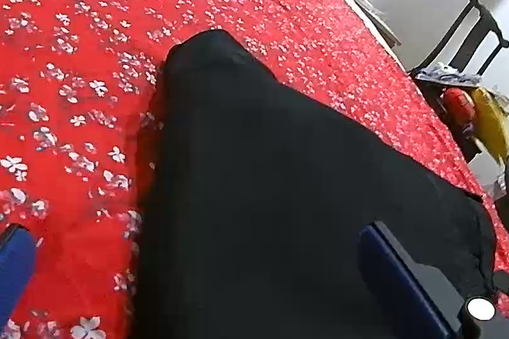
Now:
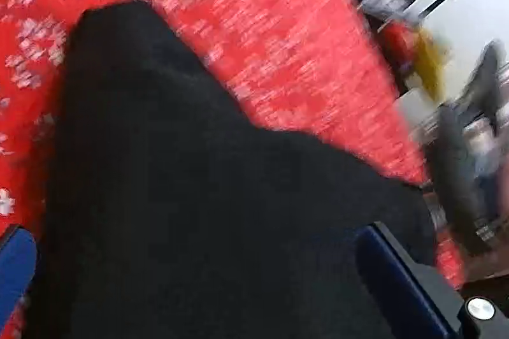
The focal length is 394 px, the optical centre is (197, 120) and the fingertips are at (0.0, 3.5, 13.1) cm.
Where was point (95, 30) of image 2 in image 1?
[183, 51]
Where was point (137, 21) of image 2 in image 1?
[219, 39]
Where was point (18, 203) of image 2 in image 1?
[132, 163]
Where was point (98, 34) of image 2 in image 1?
[186, 53]
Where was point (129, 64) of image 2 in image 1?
[217, 61]
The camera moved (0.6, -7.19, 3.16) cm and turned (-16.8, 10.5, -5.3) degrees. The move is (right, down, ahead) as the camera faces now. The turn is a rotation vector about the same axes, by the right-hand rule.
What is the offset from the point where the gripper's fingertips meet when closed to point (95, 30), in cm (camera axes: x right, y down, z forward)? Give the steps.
Same point in image 1: (183, 51)
Lens distortion: small
With the camera's turn undone = (183, 51) rotated by (16.8, -10.5, 5.3) degrees = (117, -87)
Disparity in y = -87 - 30 = -117 px
Pixels from centre = -87 - 120 = -207 px
Depth = (focal length · move down - pixels from centre · move ahead) / disparity = (394 · (-7.19) - (-207) · 3.16) / (-117) = (-2832.86 - (-654.12)) / (-117) = -2178.74 / (-117) = 18.6 cm
Right of the camera ≈ -5.0 cm
Down from the camera ≈ -4.4 cm
Offset = (right, down, depth) - fingertips = (-5.0, -4.4, 18.6) - (0.0, 3.5, 13.1) = (-5.0, -7.9, 5.5) cm
Would the fingertips close on that exact spot? no
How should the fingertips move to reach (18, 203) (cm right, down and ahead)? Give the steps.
Same point in image 1: (132, 163)
Lens distortion: significant, but it mostly cancels in the depth
With the camera's turn undone = (132, 163) rotated by (16.8, -10.5, 5.3) degrees = (54, 35)
Disparity in y = 35 - 203 = -168 px
Pixels from centre = 35 - 120 = -85 px
Depth = (focal length · move down - pixels from centre · move ahead) / disparity = (394 · (-7.19) - (-85) · 3.16) / (-168) = (-2832.86 - (-268.6)) / (-168) = -2564.26 / (-168) = 15.3 cm
Right of the camera ≈ -7.7 cm
Down from the camera ≈ 3.5 cm
Offset = (right, down, depth) - fingertips = (-7.7, 3.5, 15.3) - (0.0, 3.5, 13.1) = (-7.7, 0.0, 2.2) cm
Would the fingertips close on that exact spot? no
